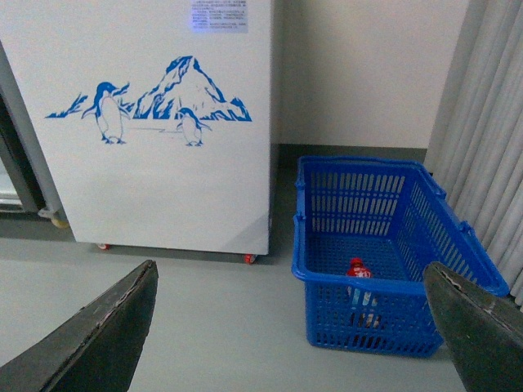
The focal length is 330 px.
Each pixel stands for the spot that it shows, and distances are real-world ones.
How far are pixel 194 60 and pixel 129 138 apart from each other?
0.215 metres

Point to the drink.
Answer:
(357,267)

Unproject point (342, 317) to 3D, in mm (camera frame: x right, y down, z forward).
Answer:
(156, 228, 629)

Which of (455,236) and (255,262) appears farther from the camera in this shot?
(255,262)

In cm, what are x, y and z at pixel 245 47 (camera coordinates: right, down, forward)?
(-2.8, -26.3, 55.6)

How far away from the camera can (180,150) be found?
0.670m

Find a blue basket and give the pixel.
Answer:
(392, 287)

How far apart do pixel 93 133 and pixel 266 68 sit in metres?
0.384

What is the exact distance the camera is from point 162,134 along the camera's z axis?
0.660 meters

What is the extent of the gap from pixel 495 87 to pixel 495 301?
916 millimetres

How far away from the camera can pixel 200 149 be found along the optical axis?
2.199ft

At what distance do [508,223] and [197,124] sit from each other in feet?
2.348

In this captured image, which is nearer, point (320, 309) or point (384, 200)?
point (320, 309)

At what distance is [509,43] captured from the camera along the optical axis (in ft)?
2.399

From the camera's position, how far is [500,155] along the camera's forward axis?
2.508ft

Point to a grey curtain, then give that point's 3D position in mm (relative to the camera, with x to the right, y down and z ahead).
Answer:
(490, 123), at (566, -191, 797)

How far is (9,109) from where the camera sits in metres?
0.737

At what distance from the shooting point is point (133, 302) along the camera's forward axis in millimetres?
83

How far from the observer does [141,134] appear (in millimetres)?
664

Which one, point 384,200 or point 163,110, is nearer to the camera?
point 163,110
